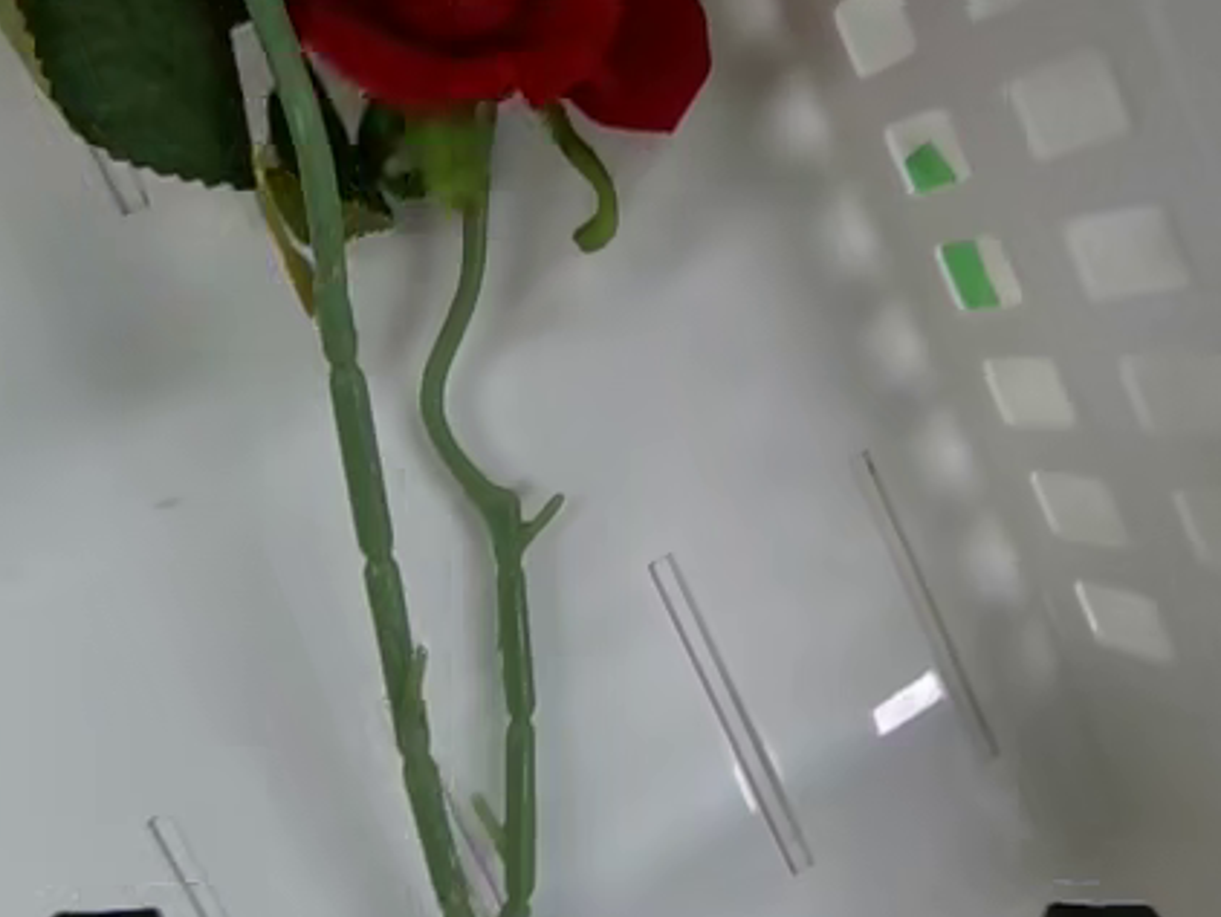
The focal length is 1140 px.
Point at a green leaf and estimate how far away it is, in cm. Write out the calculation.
Location: (125, 39)
Edges: (48, 82), (210, 12)
Span in pixels = √((210 − 48)² + (82 − 12)²) = 176 px
Real span ≈ 2.4 cm
Distance = focal length × real span / span in pixels = 1140 × 2.4 / 176 = 15.5 cm
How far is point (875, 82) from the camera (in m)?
0.214
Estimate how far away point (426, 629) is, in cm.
21.9
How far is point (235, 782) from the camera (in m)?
0.214
